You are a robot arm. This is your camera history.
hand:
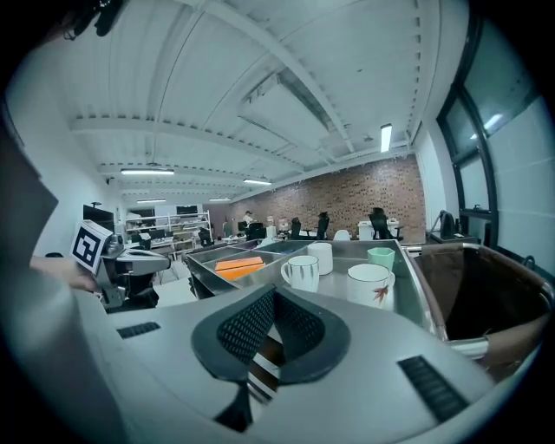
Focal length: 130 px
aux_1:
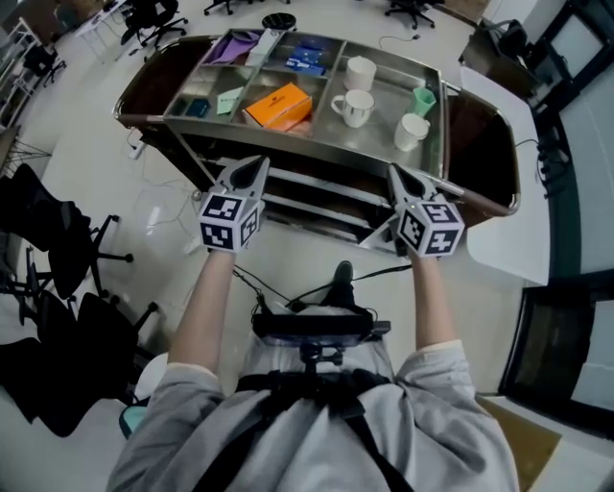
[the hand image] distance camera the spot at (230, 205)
about 566 cm
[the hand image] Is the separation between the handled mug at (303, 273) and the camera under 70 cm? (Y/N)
Y
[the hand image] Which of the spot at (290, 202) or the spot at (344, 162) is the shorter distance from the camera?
the spot at (344, 162)
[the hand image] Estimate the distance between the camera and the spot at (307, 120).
about 164 cm
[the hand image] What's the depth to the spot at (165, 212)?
about 446 cm
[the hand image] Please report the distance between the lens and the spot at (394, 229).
about 220 cm
